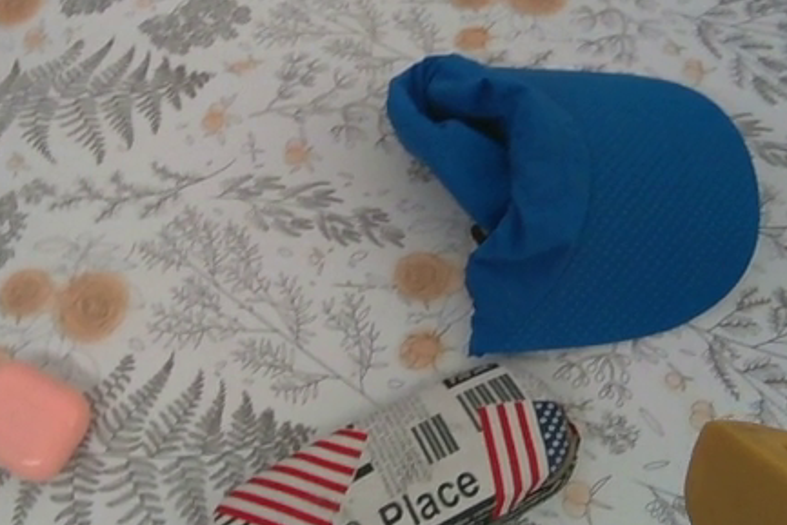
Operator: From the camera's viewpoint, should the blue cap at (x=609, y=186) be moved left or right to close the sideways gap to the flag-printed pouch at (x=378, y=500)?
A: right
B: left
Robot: B: left
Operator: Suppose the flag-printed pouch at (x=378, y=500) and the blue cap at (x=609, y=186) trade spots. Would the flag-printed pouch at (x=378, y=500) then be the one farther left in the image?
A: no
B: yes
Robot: A: no
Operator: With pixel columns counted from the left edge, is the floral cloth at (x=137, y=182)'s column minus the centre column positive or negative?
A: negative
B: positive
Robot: A: negative
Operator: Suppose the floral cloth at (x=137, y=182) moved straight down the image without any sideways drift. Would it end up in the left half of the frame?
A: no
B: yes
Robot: B: yes
